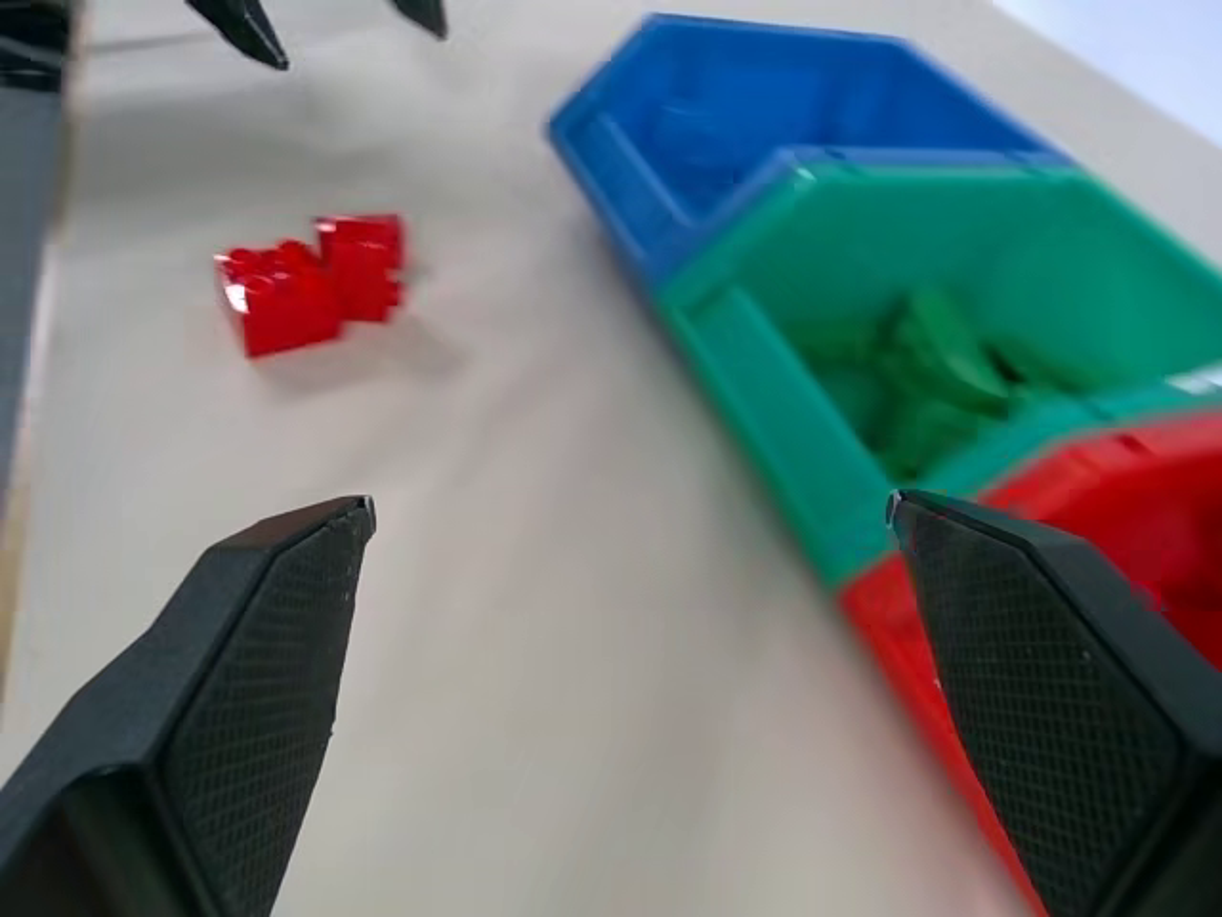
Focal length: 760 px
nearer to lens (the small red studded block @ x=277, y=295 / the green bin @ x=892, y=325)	the small red studded block
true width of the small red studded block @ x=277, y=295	0.032 metres
